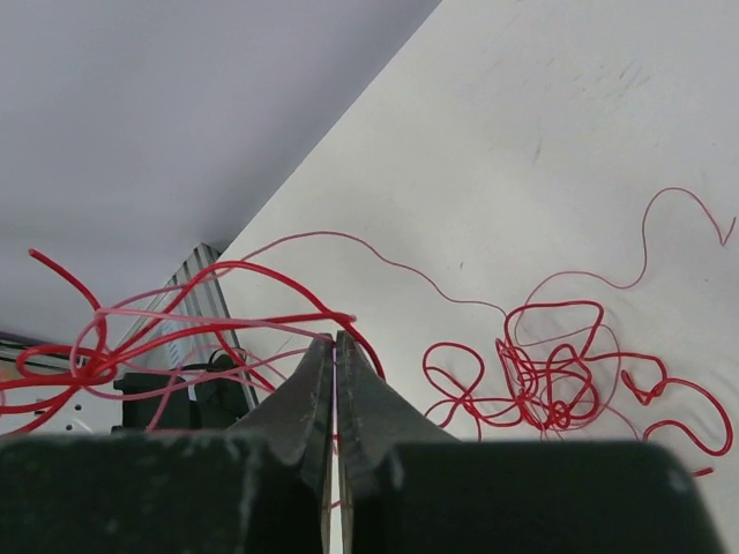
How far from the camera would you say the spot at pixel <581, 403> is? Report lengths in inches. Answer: About 14.0 inches.
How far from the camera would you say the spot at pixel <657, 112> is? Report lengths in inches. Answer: About 15.5 inches.
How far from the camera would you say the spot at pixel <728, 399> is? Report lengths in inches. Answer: About 12.2 inches.
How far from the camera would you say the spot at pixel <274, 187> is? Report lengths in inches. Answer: About 28.8 inches.
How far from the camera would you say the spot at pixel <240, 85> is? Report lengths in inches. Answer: About 24.0 inches.
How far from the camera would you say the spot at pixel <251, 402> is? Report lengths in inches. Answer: About 22.3 inches.
